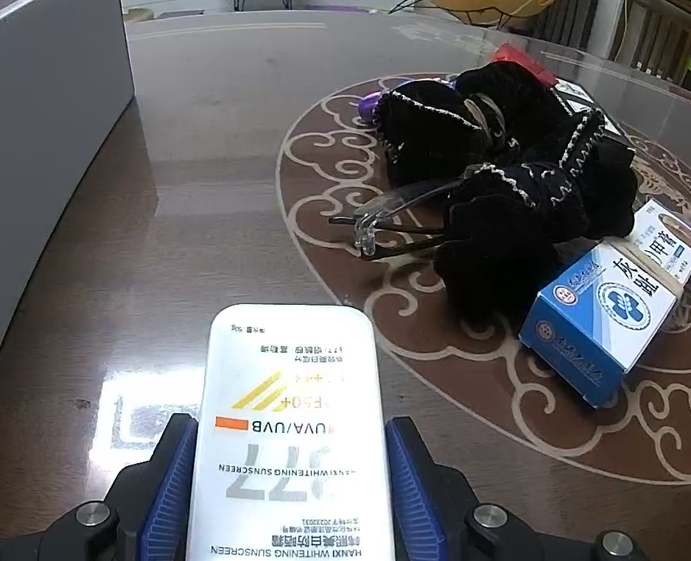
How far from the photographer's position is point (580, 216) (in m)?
0.159

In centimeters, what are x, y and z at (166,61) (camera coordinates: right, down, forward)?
(-14.8, -19.2, 33.7)

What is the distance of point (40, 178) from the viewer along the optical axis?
0.540 feet

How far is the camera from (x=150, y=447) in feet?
0.407

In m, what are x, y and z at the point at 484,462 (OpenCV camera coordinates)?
(0.046, 0.057, 0.133)

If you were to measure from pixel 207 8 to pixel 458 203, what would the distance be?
2.694m

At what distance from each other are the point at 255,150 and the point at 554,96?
0.535ft

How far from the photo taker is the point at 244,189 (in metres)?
0.214

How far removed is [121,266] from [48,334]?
42mm

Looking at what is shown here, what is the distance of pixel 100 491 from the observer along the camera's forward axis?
11.1cm

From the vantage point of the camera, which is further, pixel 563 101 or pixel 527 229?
pixel 563 101

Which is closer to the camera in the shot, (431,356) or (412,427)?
(412,427)

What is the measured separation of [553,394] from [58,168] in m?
0.237

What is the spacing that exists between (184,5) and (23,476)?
9.102 feet

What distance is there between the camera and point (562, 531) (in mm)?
117

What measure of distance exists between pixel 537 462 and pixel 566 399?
0.031m

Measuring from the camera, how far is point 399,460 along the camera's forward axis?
103mm

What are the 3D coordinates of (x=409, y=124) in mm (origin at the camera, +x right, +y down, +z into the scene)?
(31, -74, 205)

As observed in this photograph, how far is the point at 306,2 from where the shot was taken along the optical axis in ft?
7.458

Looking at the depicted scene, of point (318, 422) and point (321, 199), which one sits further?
point (321, 199)

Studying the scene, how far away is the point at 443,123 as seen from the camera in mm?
197

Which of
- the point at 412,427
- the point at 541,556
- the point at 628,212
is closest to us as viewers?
the point at 541,556

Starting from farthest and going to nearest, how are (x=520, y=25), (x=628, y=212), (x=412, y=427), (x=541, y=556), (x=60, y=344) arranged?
(x=520, y=25), (x=628, y=212), (x=60, y=344), (x=412, y=427), (x=541, y=556)
